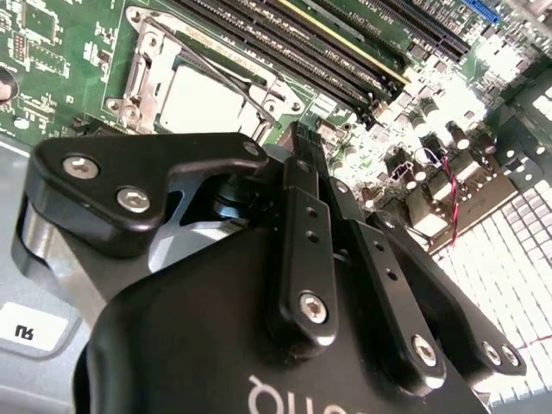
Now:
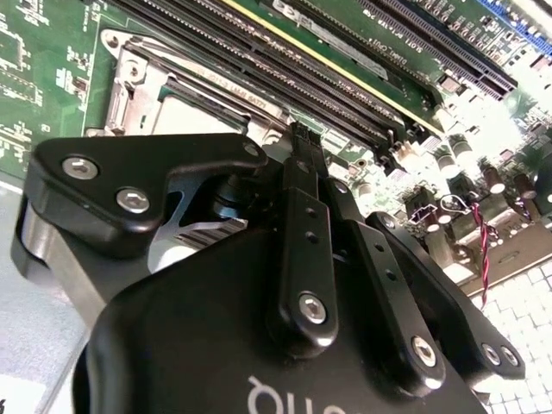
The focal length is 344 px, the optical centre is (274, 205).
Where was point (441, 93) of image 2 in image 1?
[410, 60]
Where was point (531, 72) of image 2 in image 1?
[482, 39]
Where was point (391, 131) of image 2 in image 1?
[370, 94]
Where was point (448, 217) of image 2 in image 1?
[423, 174]
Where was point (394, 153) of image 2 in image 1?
[373, 112]
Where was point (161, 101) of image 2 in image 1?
[175, 70]
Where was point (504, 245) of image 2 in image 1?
[472, 198]
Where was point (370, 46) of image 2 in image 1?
[350, 18]
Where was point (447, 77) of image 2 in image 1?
[414, 45]
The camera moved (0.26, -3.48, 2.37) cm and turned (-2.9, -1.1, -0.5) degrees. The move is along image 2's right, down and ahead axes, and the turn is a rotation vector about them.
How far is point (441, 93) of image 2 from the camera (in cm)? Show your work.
Same point in image 1: (410, 60)
Lens distortion: small
With the camera's turn undone = (410, 60) rotated by (2.9, 1.1, 0.5) degrees = (422, 39)
Parallax in y = 39 - 93 = -54 px
Pixels from centre = 39 - 205 = -166 px
Depth = (focal length * move down - pixels from centre * move ahead) / parallax = (344 * (-3.48) - (-166) * 2.37) / (-54) = (-1197.12 - (-393.42)) / (-54) = -803.7 / (-54) = 14.9 cm
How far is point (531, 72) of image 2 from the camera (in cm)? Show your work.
Same point in image 1: (482, 39)
Lens distortion: small
With the camera's turn undone = (482, 39) rotated by (2.9, 1.1, 0.5) degrees = (498, 17)
Parallax in y = 17 - 72 = -55 px
Pixels from centre = 17 - 205 = -188 px
Depth = (focal length * move down - pixels from centre * move ahead) / parallax = (344 * (-3.48) - (-188) * 2.37) / (-55) = (-1197.12 - (-445.56)) / (-55) = -751.56 / (-55) = 13.7 cm
